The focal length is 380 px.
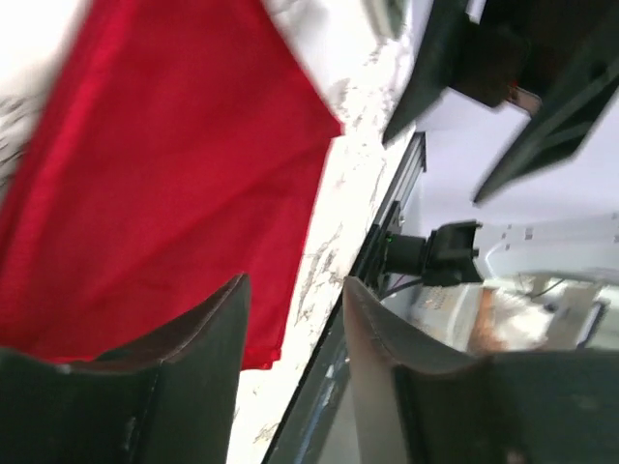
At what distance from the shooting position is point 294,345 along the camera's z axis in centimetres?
36.4

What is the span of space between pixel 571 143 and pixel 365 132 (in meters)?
0.271

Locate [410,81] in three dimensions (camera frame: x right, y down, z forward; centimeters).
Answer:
(6.1, -9.5, 23.2)

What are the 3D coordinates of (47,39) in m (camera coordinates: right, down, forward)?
(-0.099, -0.074, 0.140)

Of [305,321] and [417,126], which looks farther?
[417,126]

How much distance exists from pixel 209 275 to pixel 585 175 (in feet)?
2.417

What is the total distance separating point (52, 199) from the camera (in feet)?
0.474

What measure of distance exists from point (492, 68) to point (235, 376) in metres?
0.244

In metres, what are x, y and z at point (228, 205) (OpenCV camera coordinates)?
(-0.054, -0.020, 0.245)

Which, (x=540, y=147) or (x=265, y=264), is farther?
(x=265, y=264)

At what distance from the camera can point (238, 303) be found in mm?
114

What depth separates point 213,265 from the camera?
9.39 inches

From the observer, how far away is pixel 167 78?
18.8cm

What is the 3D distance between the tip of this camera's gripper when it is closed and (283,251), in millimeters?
171

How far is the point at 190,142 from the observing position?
0.680ft

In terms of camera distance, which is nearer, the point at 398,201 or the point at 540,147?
the point at 540,147

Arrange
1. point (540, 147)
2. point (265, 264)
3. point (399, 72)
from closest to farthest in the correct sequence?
point (540, 147), point (265, 264), point (399, 72)

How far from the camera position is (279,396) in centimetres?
34.8

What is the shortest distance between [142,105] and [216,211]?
0.076m

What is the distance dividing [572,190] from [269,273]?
677 millimetres

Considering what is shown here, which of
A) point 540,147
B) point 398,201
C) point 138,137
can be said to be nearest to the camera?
point 138,137

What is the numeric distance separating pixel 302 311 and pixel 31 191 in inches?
10.51

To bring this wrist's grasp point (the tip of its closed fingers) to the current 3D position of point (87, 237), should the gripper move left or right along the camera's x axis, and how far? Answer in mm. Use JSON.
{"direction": "left", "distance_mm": 89}

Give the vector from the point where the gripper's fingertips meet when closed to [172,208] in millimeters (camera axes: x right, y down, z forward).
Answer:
(-68, -34, 52)

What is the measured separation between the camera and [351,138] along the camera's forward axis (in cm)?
43.4

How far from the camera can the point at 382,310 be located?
10.4 cm

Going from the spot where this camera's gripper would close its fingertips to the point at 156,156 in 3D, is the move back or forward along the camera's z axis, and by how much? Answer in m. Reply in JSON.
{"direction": "forward", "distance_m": 0.038}
